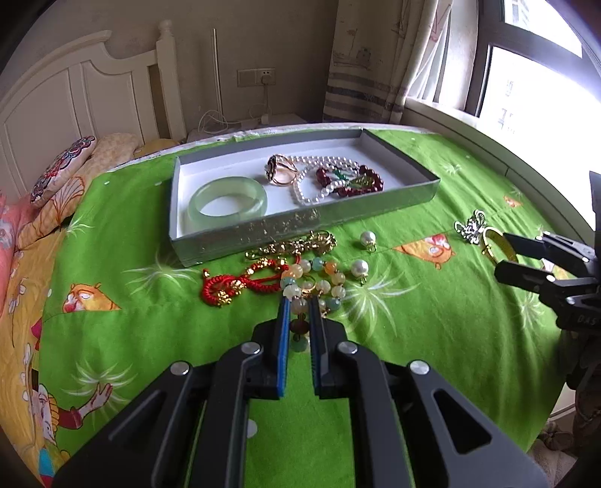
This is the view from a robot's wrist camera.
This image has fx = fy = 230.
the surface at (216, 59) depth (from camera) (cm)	65
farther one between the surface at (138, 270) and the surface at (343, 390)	surface at (138, 270)
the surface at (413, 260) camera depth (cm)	19
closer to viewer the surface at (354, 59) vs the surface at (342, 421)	surface at (342, 421)
